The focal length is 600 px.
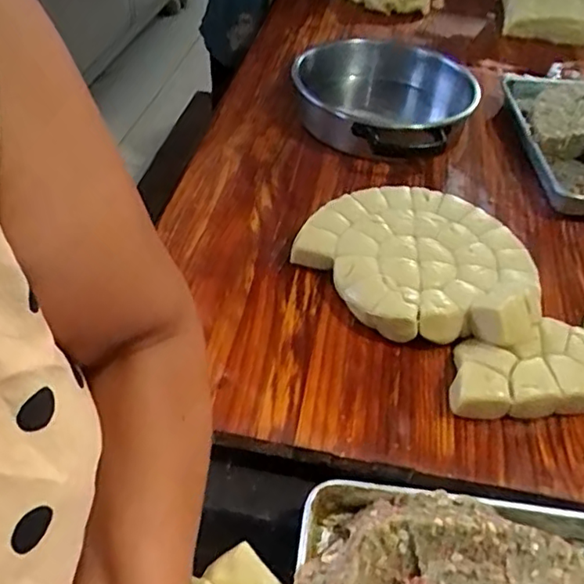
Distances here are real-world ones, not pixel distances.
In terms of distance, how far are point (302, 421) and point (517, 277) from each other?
33.8 cm

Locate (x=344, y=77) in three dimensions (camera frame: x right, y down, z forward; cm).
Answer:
(10.4, -42.1, 118.5)

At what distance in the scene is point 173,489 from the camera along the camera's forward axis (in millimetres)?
315

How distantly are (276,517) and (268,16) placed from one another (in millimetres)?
1235

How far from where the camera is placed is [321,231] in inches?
32.23

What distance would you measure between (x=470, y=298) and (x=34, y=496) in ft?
2.004

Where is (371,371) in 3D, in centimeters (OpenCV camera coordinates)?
(9.5, 9.5, 72.6)

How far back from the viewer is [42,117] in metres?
0.230

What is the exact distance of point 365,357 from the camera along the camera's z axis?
29.16 inches

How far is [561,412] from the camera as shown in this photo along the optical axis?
2.229 ft

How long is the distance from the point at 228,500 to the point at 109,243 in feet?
1.458

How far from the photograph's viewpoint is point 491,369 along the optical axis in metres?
0.680

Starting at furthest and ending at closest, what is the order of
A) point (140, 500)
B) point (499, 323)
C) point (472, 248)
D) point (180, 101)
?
1. point (180, 101)
2. point (472, 248)
3. point (499, 323)
4. point (140, 500)

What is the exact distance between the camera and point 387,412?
680mm

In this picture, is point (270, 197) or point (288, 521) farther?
point (270, 197)

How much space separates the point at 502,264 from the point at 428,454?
312 mm

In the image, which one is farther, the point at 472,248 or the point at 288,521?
the point at 472,248

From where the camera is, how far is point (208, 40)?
64.98 inches

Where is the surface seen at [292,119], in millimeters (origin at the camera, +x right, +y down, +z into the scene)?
(1, -316, 1106)

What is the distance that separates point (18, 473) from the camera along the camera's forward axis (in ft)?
0.781

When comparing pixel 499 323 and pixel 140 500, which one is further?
pixel 499 323

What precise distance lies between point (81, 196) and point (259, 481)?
1.563 feet

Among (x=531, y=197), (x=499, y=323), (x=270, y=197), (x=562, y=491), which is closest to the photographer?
(x=562, y=491)
